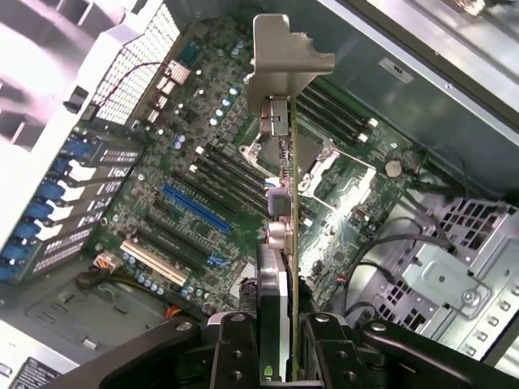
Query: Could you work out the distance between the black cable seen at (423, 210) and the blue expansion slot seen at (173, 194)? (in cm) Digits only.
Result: 30.7
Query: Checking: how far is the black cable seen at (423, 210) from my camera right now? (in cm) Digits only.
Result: 39.8
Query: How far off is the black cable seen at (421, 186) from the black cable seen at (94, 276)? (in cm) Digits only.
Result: 38.9
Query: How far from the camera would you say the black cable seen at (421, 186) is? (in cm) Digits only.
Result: 39.2
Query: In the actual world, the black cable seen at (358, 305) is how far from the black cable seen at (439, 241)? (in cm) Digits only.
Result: 12.1
